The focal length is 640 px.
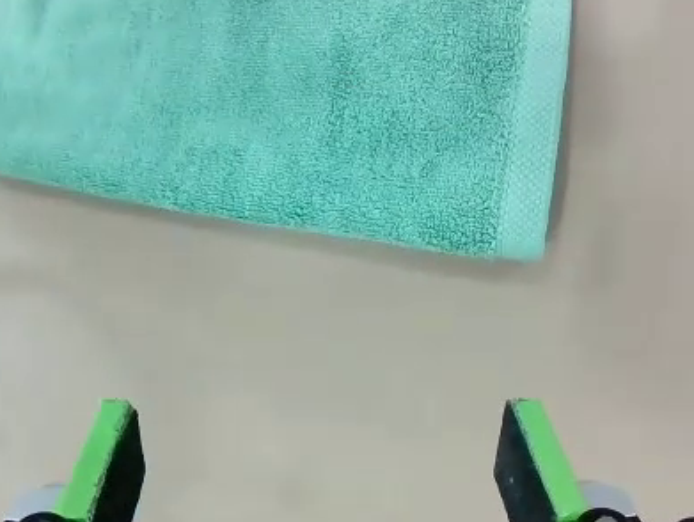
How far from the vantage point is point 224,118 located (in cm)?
31.3

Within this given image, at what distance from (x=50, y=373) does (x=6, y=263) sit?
3.17 inches

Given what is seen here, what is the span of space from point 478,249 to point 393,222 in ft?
0.13

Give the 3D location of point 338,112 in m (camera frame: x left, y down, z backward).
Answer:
(0.004, -0.068, -0.293)

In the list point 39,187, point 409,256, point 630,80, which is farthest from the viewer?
point 39,187

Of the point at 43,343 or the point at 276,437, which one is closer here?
the point at 276,437

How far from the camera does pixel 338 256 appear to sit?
1.016 feet

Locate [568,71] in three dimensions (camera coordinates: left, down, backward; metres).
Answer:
(-0.096, -0.080, -0.257)

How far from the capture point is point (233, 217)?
1.029 ft

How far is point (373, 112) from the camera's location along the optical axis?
0.939 feet

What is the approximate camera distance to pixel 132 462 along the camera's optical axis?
0.12 metres

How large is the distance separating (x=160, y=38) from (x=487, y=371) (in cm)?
23.7

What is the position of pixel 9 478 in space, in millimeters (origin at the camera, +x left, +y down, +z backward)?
(264, 175, -441)

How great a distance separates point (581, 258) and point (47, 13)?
32.8 centimetres

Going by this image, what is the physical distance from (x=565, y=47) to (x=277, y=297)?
183mm

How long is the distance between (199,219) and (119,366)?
11.3 centimetres

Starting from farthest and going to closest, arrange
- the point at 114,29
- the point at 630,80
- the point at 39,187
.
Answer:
the point at 39,187 > the point at 114,29 > the point at 630,80

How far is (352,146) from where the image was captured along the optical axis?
292mm

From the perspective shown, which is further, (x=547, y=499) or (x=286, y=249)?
(x=286, y=249)

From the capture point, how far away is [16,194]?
0.38m

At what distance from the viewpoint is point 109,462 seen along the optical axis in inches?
4.43

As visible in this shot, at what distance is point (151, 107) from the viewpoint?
32.6 cm
